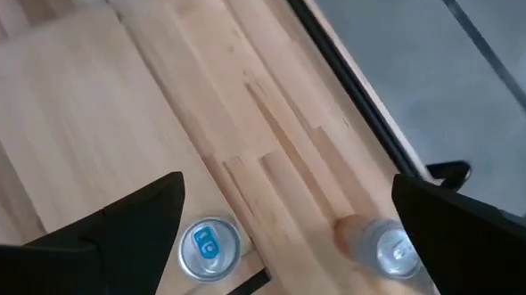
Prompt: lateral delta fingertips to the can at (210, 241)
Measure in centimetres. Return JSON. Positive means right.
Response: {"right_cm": -5.8}

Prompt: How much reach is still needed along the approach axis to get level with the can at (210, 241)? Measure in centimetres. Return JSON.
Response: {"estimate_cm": 9.5}

